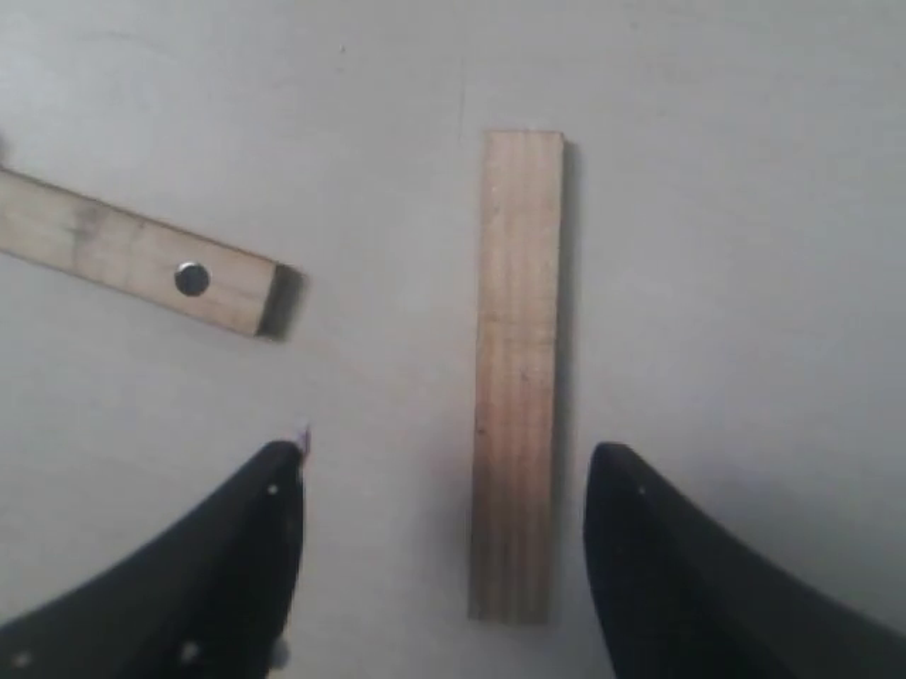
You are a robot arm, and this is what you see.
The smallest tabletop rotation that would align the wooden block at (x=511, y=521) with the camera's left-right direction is 88°.
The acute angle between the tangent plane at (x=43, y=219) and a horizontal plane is 1°.
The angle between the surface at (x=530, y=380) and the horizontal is 4°.
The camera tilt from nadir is 4°.
